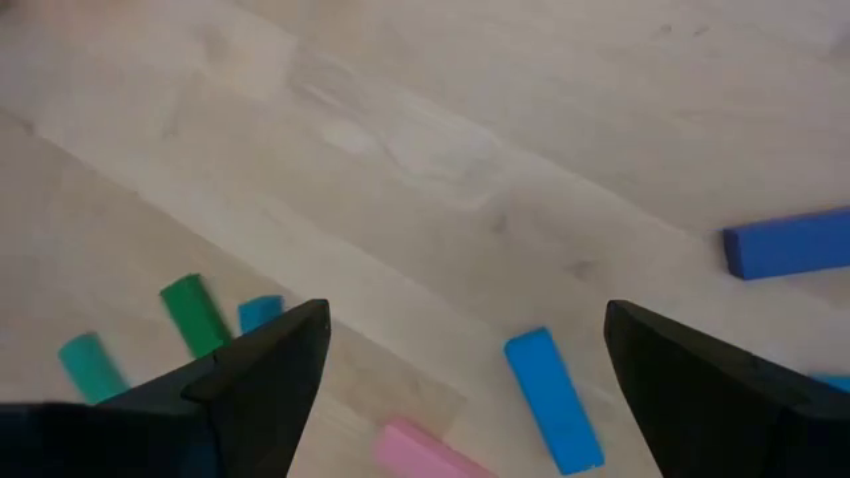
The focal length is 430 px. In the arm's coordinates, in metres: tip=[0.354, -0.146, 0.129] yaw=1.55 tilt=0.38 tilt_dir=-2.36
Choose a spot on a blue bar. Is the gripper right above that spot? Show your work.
Blue bar: pixel (551, 400)
Where the gripper would land: (514, 253)
Offset right in the image ≈ 0.023 m
Offset up in the image ≈ -0.075 m
Image right, in the arm's axes = (cos(yaw), sin(yaw)) = (cos(1.55), sin(1.55)) = (0.021, 1.000)
Image up, in the arm's axes = (-sin(yaw), cos(yaw)) = (-1.000, 0.021)
Move = offset right · image right + offset up · image up = 0.023 · (0.021, 1.000) + (-0.075) · (-1.000, 0.021) = (0.075, 0.021) m
Target = tip + move = (0.354, -0.146) + (0.075, 0.021) = (0.429, -0.125) m
Length of the move = √(0.075² + 0.021²) = 0.078 m
Lined up (within 0.02 m)? 0.078 ≥ 0.02, so no
